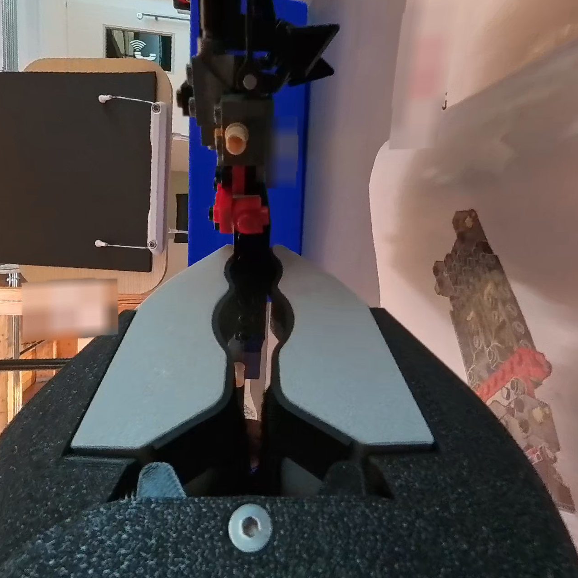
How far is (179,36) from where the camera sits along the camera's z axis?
4.213 meters

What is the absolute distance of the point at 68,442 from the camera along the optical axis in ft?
0.204

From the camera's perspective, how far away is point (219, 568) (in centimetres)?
4.7

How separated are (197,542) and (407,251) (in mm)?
138

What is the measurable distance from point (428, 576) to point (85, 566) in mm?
43

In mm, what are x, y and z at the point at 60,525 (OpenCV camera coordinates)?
(-34, 34, 52)

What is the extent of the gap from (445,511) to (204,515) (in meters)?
0.036

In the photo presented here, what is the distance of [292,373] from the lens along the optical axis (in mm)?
78

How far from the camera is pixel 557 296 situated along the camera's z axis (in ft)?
0.329

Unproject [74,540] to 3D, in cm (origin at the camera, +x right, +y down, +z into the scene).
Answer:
(-2.9, 3.3, 4.7)

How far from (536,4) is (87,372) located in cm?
15.2

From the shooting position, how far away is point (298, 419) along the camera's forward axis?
7.0 cm

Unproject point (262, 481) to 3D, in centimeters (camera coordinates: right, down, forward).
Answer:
(-0.7, 4.6, 9.0)

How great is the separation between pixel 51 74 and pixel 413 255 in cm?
60.0

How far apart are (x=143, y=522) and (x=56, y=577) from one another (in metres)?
0.011

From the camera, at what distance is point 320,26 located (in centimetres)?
8.1

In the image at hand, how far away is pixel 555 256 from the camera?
0.100m

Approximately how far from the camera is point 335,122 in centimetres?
26.4
